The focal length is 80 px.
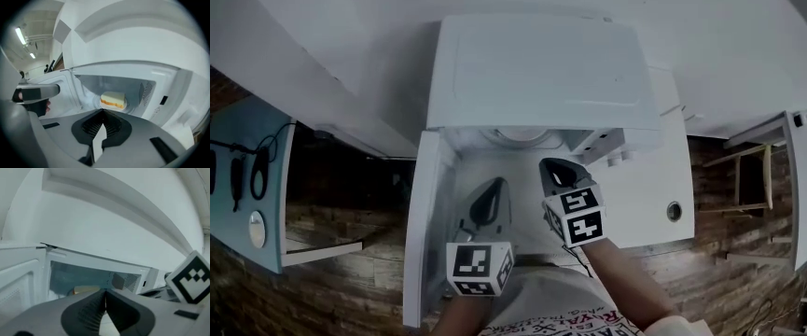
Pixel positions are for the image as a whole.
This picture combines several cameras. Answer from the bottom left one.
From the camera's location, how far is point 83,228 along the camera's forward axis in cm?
48.9

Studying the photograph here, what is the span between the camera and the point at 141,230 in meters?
0.659

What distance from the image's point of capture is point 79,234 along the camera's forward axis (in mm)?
485

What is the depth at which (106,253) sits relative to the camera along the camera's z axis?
0.561m

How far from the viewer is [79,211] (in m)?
0.468

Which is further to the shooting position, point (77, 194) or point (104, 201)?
point (104, 201)

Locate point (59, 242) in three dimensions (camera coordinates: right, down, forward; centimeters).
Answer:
(-28.8, -5.9, 44.6)

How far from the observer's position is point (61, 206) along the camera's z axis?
424 mm

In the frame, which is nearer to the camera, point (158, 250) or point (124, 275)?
point (124, 275)

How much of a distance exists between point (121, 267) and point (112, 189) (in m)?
0.571

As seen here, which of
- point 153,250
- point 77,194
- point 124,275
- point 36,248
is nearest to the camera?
point 36,248

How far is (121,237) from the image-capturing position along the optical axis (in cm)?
59.1

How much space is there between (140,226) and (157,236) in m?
0.286

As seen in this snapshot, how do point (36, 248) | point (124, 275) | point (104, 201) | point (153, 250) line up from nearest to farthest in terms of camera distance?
point (36, 248)
point (124, 275)
point (104, 201)
point (153, 250)

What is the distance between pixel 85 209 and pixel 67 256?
440 millimetres

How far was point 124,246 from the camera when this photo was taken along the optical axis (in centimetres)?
61.0

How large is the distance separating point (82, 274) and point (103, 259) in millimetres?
269

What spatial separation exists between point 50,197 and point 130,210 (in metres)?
0.625

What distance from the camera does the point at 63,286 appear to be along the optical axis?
0.335m

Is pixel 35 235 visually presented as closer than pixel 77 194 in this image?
Yes

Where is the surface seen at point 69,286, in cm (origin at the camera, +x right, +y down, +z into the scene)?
(-18.1, 17.6, 36.2)

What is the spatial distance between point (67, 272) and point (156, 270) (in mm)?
409

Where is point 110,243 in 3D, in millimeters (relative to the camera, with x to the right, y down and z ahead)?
(36, -59, 564)
